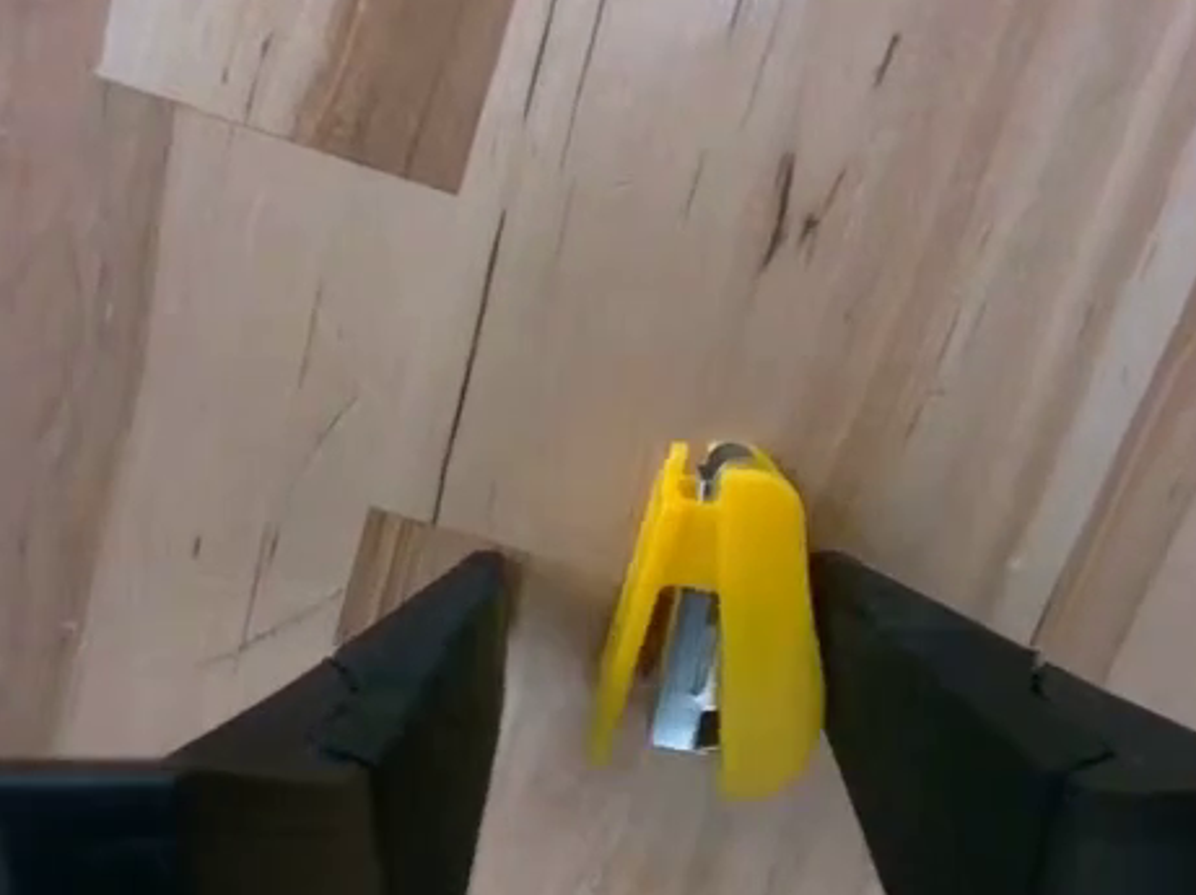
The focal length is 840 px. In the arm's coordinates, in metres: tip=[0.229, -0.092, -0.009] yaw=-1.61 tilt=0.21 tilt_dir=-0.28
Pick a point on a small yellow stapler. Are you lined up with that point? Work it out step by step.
Small yellow stapler: pixel (722, 618)
Spot straight below the gripper: (654, 602)
Offset right in the picture: about 0.004 m
Offset up in the picture: about 0.006 m
Picture right, in the arm's axes = (cos(yaw), sin(yaw)) = (cos(-1.61), sin(-1.61)) = (-0.039, -0.999)
Picture up, in the arm's axes = (-sin(yaw), cos(yaw)) = (0.999, -0.039)
Move = offset right * picture right + offset up * picture up = 0.004 * (-0.039, -0.999) + 0.006 * (0.999, -0.039) = (0.006, -0.004) m
Goal = tip + move = (0.229, -0.092) + (0.006, -0.004) = (0.235, -0.096) m
Length of the move = sqrt(0.006^2 + (-0.004)^2) = 0.007 m
Lined up (within 0.02 m)? 0.007 < 0.02, so yes
